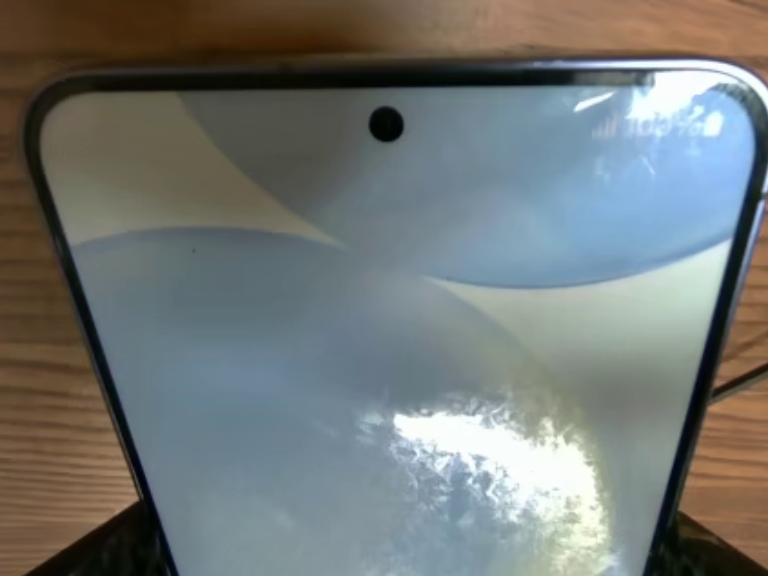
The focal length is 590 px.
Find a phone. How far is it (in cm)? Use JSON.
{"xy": [403, 257], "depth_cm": 6.3}
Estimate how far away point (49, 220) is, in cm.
6.4
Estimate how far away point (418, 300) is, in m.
0.07
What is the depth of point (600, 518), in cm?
8.1
